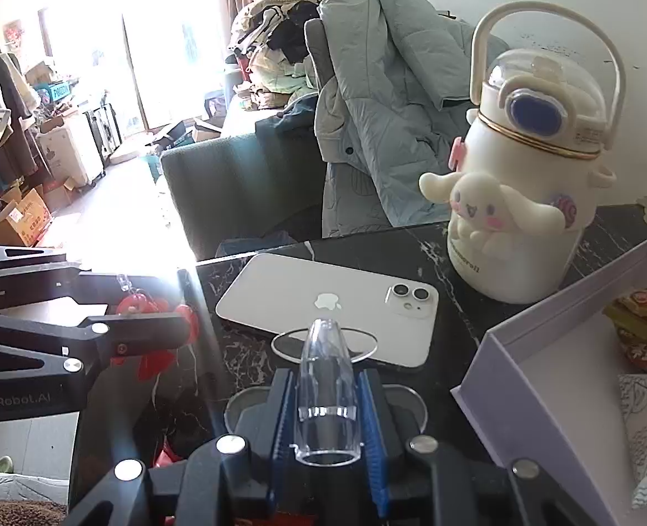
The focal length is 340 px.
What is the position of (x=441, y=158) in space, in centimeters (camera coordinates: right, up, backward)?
(27.2, 24.7, -73.3)

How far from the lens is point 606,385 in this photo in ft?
0.510

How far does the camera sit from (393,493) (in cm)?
6.2

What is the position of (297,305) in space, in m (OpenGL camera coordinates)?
(-0.018, -0.028, -0.229)

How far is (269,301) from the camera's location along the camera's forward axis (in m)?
0.234

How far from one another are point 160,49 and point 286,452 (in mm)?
4018

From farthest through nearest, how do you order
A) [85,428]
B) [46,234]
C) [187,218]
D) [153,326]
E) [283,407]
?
[46,234]
[187,218]
[85,428]
[153,326]
[283,407]

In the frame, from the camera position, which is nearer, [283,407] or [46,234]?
[283,407]

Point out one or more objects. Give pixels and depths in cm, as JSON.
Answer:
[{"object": "open lilac box", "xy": [606, 406], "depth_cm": 14.5}]

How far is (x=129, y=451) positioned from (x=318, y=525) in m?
0.120

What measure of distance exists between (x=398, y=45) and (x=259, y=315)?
2.302ft

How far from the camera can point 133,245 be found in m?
1.636

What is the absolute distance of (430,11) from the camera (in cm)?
62.1

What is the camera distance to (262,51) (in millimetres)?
1823

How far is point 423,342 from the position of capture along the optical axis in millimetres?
197

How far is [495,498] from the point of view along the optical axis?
5.7 cm

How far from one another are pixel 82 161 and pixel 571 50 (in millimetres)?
3198

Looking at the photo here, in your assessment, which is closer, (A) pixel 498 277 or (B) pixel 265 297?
(A) pixel 498 277
